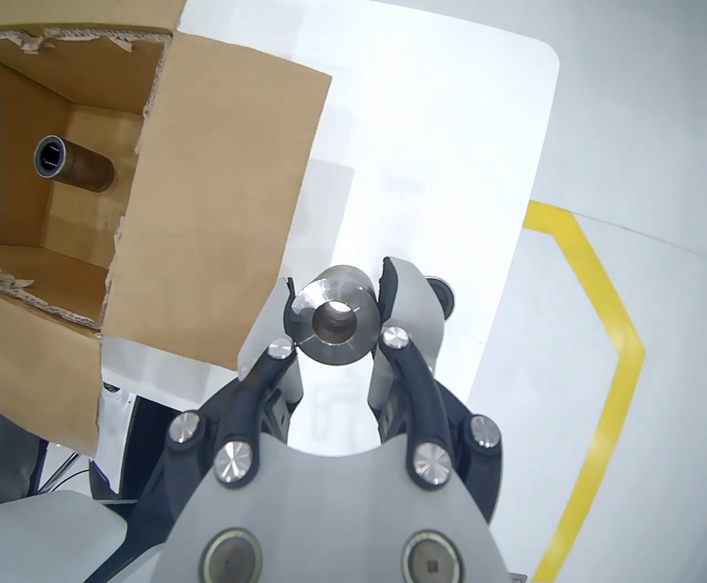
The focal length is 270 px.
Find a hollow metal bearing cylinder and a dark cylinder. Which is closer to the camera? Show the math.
Hollow metal bearing cylinder: at (334, 318), depth ≈ 10.6 cm
Dark cylinder: at (62, 160), depth ≈ 28.0 cm
Comparison: 10.6 < 28.0
Closer: hollow metal bearing cylinder
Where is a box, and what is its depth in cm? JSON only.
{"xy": [205, 128], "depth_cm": 18.1}
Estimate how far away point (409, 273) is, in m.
0.110
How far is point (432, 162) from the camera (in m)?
0.317
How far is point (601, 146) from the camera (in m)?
0.825
